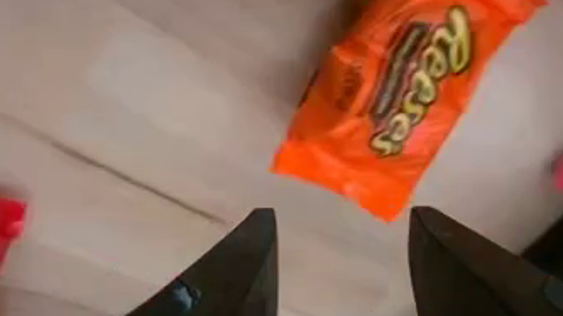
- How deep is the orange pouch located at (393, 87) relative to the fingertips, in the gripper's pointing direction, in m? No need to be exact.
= 0.06
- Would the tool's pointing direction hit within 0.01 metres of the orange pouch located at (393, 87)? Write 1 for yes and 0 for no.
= 0
